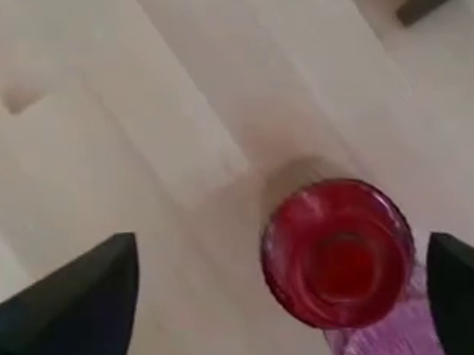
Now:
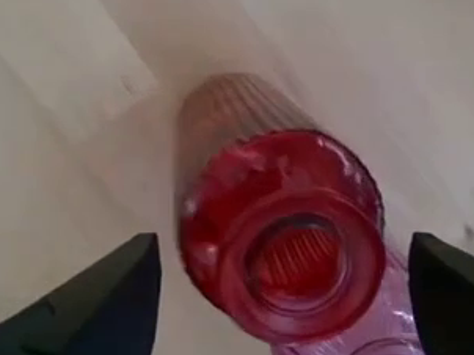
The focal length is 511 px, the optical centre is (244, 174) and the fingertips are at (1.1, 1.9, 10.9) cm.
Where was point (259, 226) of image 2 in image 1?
[316, 242]
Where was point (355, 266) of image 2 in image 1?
[385, 271]
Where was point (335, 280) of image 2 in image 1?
[370, 284]
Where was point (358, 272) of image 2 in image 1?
[387, 276]
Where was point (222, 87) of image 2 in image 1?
[301, 168]
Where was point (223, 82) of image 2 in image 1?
[303, 166]
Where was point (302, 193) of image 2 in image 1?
[352, 220]
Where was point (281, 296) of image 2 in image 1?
[331, 293]
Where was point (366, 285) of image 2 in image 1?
[393, 287]
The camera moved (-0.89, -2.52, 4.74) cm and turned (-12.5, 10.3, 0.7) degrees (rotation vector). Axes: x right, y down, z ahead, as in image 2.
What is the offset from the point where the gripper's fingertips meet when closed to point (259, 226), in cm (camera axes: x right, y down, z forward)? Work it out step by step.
Same point in image 1: (316, 242)
Lens distortion: small
With the camera's turn undone = (316, 242) rotated by (12.5, -10.3, -0.7) degrees = (223, 129)
Parallax in y = 129 − 226 = -97 px
Pixels from centre = 129 − 174 = -45 px
Depth = (focal length × move down − pixels from centre × move ahead) ÷ parallax = (511 × (-2.52) − (-45) × 4.74) ÷ (-97) = (-1287.72 − (-213.3)) ÷ (-97) = -1074.42 ÷ (-97) = 11.1 cm
Right of the camera = (x − centre x) × depth ÷ focal length = (259 − 244) × 11.1 ÷ 511 = 0.3 cm
Down from the camera = (y − centre y) × depth ÷ focal length = (226 − 174) × 11.1 ÷ 511 = 1.1 cm
Offset = (right, down, depth) − fingertips = (0.3, 1.1, 11.1) − (1.1, 1.9, 10.9) = (-0.8, -0.8, 0.2) cm
Between the fingers? yes
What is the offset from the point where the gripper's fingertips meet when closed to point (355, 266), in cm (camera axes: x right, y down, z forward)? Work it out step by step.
Same point in image 1: (385, 271)
Lens distortion: small
With the camera's turn undone = (385, 271) rotated by (12.5, -10.3, -0.7) degrees = (288, 156)
Parallax in y = 156 − 266 = -110 px
Pixels from centre = 156 − 174 = -18 px
Depth = (focal length × move down − pixels from centre × move ahead) ÷ parallax = (511 × (-2.52) − (-18) × 4.74) ÷ (-110) = (-1287.72 − (-85.32)) ÷ (-110) = -1202.4 ÷ (-110) = 10.9 cm
Right of the camera = (x − centre x) × depth ÷ focal length = (355 − 244) × 10.9 ÷ 511 = 2.4 cm
Down from the camera = (y − centre y) × depth ÷ focal length = (266 − 174) × 10.9 ÷ 511 = 2.0 cm
Offset = (right, down, depth) − fingertips = (2.4, 2.0, 10.9) − (1.1, 1.9, 10.9) = (1.3, 0.1, 0.0) cm
Between the fingers? yes
